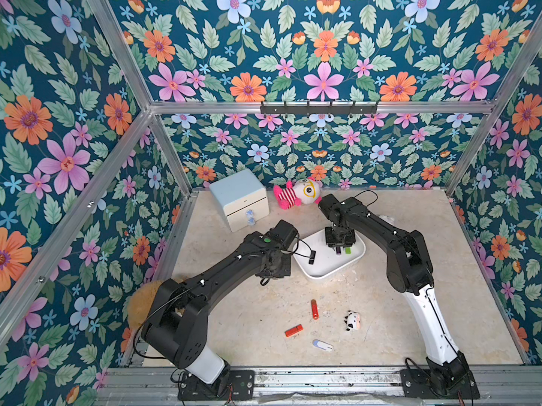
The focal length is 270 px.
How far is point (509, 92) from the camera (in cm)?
89.6
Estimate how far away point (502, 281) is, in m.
0.951
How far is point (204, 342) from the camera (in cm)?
48.5
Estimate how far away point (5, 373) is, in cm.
52.0
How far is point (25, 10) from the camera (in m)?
0.560
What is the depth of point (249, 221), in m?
1.074
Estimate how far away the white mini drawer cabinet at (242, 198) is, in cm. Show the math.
Physical size ≈ 20.1 cm
Opposite edges: (230, 175), (254, 222)
Size in pixels = √((254 - 230)² + (222 - 175)²) = 53 px
Distance from the camera = focal length · physical size / size in pixels = 270 · 20.1 / 53 = 102.4 cm
